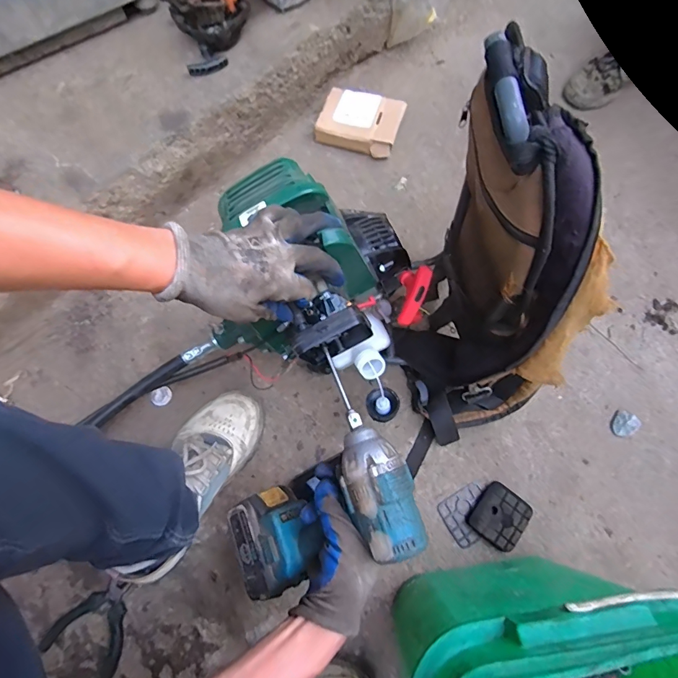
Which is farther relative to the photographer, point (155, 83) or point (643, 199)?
point (643, 199)

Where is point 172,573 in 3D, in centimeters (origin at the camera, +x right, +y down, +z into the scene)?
(-23.8, 33.6, 59.3)

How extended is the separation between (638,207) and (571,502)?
580 millimetres

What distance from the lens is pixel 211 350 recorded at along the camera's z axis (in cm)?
59.2

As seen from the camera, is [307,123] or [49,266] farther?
[307,123]

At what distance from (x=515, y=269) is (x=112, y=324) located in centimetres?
63.8

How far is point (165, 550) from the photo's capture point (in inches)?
17.71

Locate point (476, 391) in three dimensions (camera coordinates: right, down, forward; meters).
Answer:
(0.207, 0.080, 0.625)

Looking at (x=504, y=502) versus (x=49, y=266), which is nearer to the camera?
(x=49, y=266)

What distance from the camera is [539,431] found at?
0.676 metres

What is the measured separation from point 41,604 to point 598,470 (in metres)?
0.851

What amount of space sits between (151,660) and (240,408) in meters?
0.353

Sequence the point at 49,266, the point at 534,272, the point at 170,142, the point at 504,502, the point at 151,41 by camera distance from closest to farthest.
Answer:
the point at 49,266, the point at 534,272, the point at 504,502, the point at 170,142, the point at 151,41

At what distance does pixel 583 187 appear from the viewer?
32.5 centimetres

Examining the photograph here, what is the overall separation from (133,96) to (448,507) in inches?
34.17

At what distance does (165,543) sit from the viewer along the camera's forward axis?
17.37 inches

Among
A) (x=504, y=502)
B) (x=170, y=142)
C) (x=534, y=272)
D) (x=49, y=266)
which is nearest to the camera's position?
(x=49, y=266)

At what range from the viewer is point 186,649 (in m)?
0.568

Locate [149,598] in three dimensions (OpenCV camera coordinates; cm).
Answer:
(-26.7, 36.5, 58.4)

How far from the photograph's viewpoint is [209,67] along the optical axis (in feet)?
2.393

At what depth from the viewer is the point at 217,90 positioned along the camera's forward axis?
2.348 ft

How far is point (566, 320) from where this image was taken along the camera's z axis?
38.9 centimetres

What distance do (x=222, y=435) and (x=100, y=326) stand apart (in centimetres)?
30.6
